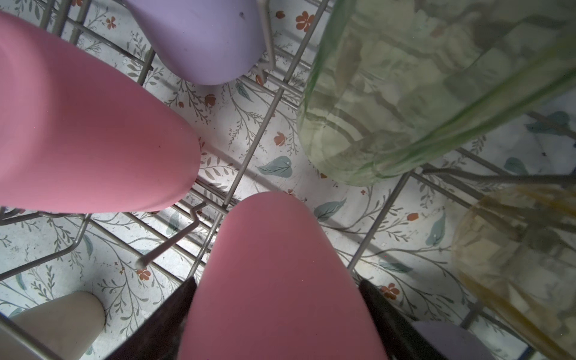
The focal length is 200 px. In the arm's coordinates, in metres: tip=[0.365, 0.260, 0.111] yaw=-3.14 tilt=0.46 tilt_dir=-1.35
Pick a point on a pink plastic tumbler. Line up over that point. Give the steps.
Pink plastic tumbler: at (99, 150)
Where the gripper would land: (291, 232)
Gap right in the picture ≈ -0.068 m
Gap up in the picture ≈ 0.059 m
Picture right, in the arm's axes = (cos(yaw), sin(yaw)) = (cos(-3.14), sin(-3.14)) = (-1.000, -0.002)
Picture up, in the arm's axes = (-sin(yaw), cos(yaw)) = (0.002, -1.000)
Move = gap right × picture right + gap up × picture up = -0.068 × (-1.000, -0.002) + 0.059 × (0.002, -1.000) = (0.068, -0.059) m
Target = tip + move = (0.365, 0.260) + (0.068, -0.059) = (0.433, 0.201) m
Distance to move = √(0.068² + (-0.059)²) = 0.090 m
Lined up to begin with (within 0.02 m)? 0.090 ≥ 0.02, so no
